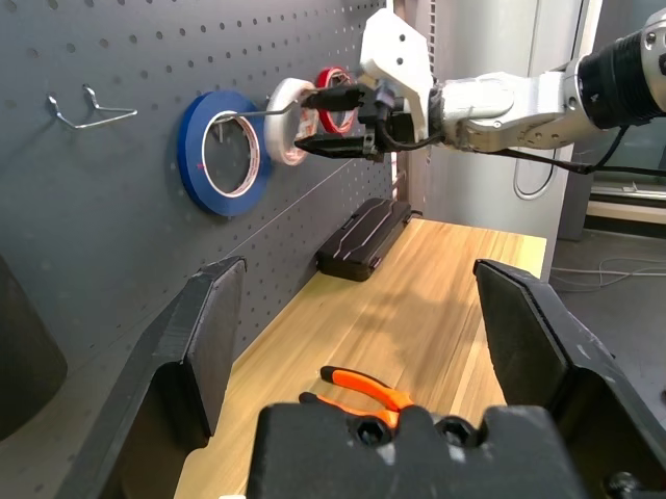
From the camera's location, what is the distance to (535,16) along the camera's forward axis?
0.821m

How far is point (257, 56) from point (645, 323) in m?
1.379

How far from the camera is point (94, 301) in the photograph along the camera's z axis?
0.295 metres

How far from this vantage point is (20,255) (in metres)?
0.250

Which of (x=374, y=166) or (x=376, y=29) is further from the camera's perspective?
(x=374, y=166)

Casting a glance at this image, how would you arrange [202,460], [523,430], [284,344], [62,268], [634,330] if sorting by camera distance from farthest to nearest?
[634,330]
[284,344]
[202,460]
[62,268]
[523,430]

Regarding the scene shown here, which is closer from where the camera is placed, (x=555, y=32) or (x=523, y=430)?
(x=523, y=430)

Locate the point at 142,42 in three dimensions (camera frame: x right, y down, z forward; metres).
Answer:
(-0.139, -0.153, 0.299)

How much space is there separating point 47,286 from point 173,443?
0.238m

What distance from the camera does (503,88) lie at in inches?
12.67

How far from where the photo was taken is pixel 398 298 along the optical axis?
1.722 feet

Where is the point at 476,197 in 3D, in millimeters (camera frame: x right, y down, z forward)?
(360, -133, 1017)

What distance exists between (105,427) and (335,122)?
0.524 metres

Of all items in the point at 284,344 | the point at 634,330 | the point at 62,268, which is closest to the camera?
the point at 62,268

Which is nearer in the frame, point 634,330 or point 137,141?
point 137,141

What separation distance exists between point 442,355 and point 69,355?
1.116 ft

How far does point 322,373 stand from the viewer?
1.377ft

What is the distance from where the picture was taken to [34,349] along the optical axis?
0.570ft

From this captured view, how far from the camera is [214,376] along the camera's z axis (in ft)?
0.322

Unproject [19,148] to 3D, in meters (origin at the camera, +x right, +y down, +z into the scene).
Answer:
(-0.185, -0.061, 0.242)

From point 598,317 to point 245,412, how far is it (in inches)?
50.09

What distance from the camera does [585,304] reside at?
132.9cm

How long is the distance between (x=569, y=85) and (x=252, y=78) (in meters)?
0.280
